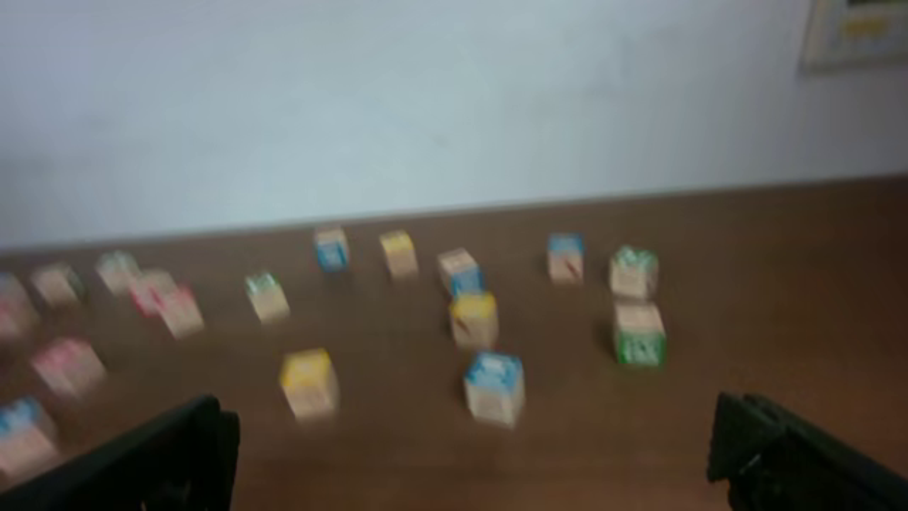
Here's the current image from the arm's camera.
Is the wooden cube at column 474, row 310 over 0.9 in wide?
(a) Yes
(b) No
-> a
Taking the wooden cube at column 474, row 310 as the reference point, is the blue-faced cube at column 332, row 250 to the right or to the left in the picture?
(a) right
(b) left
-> b
